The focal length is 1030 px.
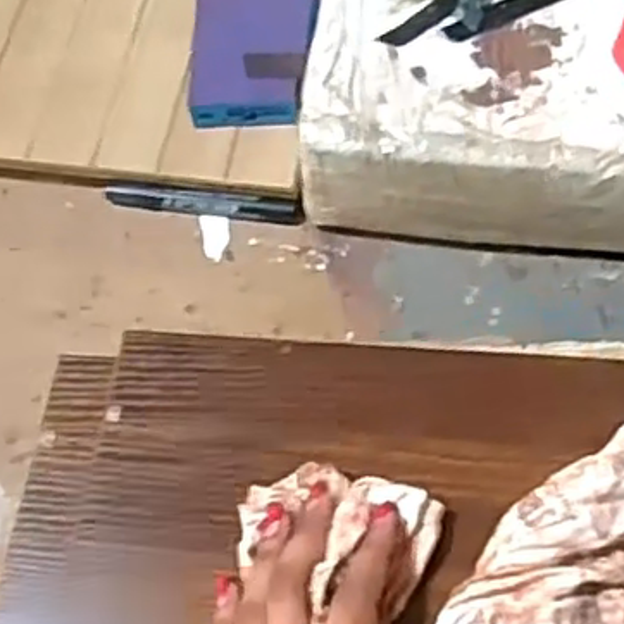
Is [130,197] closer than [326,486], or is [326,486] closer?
[326,486]

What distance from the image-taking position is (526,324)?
650mm

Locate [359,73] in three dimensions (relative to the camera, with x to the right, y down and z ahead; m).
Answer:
(0.029, -0.145, 0.614)

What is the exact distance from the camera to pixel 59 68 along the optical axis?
73.2 cm

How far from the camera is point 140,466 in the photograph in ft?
1.80

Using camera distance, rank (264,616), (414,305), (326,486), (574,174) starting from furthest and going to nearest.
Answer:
(414,305), (574,174), (326,486), (264,616)

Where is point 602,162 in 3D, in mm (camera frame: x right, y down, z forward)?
(166, -85, 584)

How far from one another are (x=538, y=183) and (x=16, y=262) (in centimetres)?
35.0

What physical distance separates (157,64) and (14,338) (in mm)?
218

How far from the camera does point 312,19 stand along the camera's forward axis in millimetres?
655

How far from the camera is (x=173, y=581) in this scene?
52.8 cm

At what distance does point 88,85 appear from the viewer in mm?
722

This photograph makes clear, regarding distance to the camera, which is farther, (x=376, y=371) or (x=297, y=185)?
(x=297, y=185)

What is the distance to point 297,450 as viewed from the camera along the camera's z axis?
556 millimetres

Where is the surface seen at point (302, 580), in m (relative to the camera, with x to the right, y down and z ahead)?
(-0.004, 0.117, 0.464)

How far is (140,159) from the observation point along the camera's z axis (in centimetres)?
68.9

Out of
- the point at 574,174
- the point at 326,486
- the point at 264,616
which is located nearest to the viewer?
the point at 264,616

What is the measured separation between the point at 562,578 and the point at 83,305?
352 mm

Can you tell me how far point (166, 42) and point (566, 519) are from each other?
1.437ft

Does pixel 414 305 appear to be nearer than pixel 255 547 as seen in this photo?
No

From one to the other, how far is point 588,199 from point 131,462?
0.986ft

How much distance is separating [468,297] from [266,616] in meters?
0.27

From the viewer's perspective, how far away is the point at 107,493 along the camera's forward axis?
1.785 feet
